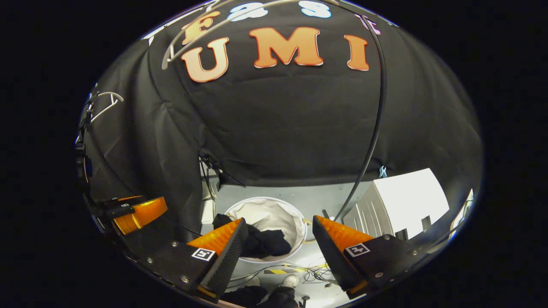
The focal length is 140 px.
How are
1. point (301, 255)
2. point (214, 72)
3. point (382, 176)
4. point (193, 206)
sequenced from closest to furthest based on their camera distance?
point (214, 72) → point (301, 255) → point (193, 206) → point (382, 176)

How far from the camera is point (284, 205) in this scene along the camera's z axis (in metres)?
0.66

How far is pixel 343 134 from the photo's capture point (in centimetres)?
92.4

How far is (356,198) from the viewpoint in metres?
1.17

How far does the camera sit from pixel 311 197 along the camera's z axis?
50.77 inches

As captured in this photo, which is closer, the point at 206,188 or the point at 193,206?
the point at 193,206

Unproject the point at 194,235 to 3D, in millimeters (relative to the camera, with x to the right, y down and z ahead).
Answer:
(-710, 776, 852)

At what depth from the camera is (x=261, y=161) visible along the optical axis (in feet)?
3.87

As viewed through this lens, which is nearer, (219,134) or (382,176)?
(219,134)

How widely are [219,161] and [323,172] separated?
3.291ft

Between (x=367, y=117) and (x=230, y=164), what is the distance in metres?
1.23

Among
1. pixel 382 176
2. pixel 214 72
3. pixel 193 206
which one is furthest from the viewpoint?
pixel 382 176

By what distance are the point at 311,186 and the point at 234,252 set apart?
4.568 ft

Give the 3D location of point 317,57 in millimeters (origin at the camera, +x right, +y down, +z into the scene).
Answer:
(226, -616, 523)

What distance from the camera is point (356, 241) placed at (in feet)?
0.25

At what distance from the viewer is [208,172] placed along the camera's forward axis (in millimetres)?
1226

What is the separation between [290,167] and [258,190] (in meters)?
0.47

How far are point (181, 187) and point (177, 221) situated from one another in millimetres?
333

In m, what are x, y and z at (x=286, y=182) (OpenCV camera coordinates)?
(0.112, 0.295, 1.385)

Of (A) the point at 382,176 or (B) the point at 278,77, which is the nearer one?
(B) the point at 278,77

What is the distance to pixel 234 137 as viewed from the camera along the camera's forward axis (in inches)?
38.25

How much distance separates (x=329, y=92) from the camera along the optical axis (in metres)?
0.69

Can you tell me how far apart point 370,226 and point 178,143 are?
1.42 meters
